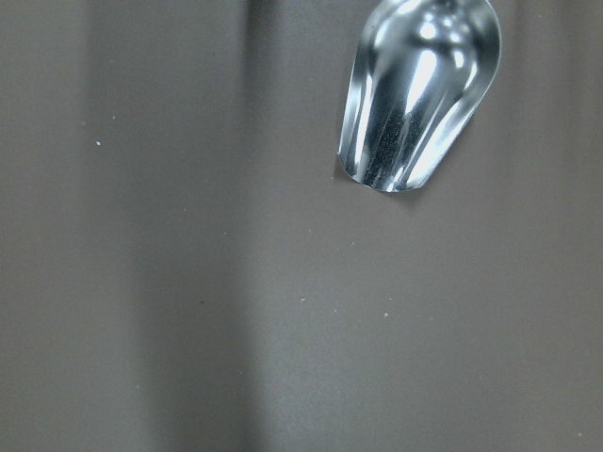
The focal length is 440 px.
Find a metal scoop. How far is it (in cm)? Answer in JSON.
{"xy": [428, 56], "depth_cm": 31.0}
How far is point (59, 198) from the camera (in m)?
0.337
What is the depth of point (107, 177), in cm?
33.7
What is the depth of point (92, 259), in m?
0.341
